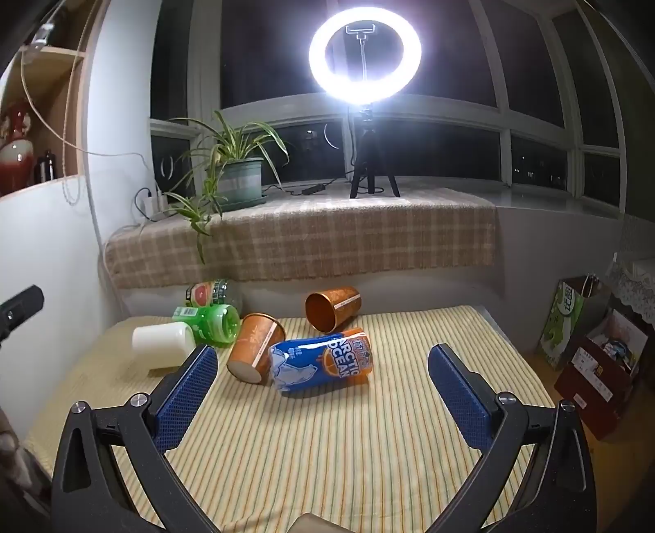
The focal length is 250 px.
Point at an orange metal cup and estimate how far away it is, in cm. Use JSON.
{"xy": [328, 302], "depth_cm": 43.0}
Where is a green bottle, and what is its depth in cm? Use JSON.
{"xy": [212, 324], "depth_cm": 37.4}
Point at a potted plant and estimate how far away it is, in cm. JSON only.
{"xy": [233, 169], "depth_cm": 52.1}
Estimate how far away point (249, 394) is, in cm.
30.0
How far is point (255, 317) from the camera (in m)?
0.35
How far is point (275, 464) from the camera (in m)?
0.20
